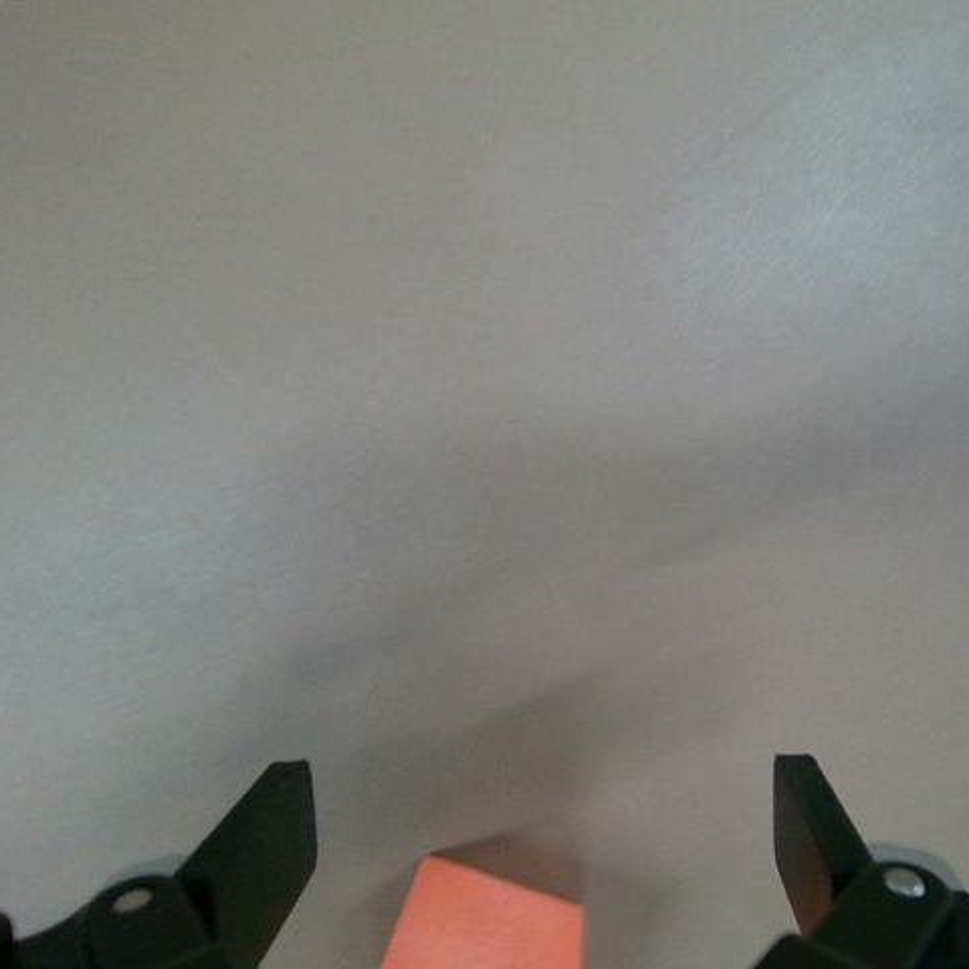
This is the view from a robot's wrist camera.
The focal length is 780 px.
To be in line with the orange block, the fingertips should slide 0.03 m left.
